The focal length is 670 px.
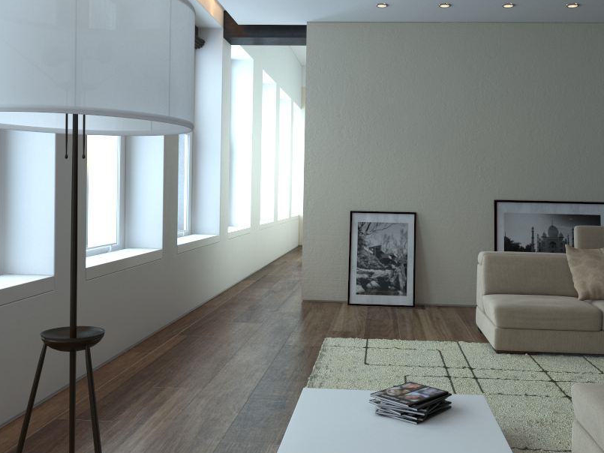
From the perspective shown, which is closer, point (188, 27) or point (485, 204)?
point (188, 27)

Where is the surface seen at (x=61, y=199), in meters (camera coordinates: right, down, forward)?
(-1.37, -0.15, 3.85)

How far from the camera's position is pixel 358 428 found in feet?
9.20

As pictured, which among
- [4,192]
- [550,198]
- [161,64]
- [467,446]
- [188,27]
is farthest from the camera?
[550,198]

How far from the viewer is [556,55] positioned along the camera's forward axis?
6768mm

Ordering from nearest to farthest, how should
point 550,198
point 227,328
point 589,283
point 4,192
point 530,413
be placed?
point 530,413 < point 4,192 < point 589,283 < point 227,328 < point 550,198

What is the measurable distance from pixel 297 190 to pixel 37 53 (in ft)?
42.7

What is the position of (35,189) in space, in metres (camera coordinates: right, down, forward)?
(-1.49, -0.21, 3.80)

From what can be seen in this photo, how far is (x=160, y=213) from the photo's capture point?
18.4 ft

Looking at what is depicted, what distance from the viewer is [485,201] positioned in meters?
6.93

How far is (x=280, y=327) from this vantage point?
5.79 metres

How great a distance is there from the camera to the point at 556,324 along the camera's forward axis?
15.6ft

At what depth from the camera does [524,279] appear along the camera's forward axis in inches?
209

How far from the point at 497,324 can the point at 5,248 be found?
3.30m

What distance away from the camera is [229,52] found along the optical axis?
7809 mm

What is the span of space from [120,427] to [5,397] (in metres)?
0.58

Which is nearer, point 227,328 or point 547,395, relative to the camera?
point 547,395

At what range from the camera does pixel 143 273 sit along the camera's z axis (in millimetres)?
5202

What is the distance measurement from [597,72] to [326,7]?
2.89 metres

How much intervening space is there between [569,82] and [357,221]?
2.64 m

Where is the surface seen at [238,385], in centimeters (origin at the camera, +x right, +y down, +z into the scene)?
(-38, 96, 405)

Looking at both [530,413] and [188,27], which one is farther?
[530,413]

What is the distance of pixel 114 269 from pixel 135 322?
60cm
